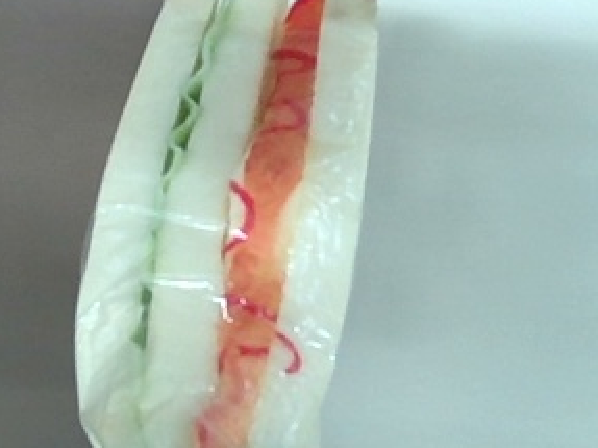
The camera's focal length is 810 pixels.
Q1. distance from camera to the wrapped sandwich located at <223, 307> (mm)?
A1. 128

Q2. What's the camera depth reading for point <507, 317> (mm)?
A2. 295

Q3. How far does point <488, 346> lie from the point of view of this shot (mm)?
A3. 300

